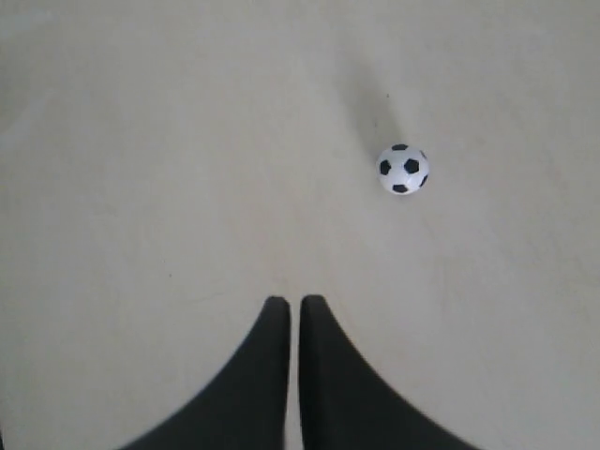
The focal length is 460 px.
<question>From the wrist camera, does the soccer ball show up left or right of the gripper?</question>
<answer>right</answer>
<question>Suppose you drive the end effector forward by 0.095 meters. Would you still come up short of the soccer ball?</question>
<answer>yes</answer>
